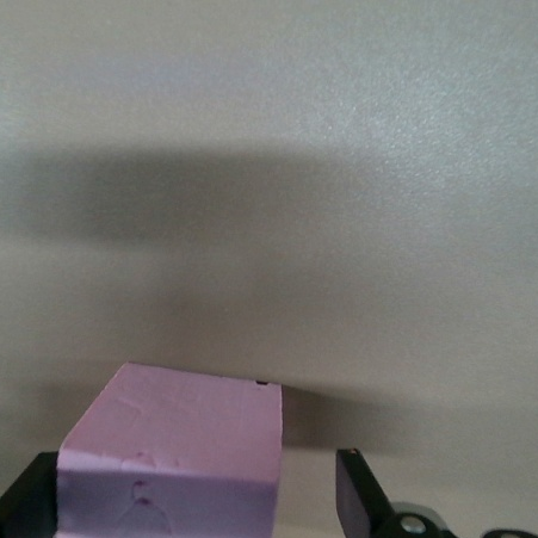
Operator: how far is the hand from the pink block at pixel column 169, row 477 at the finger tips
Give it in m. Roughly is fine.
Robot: Approx. 0.04 m
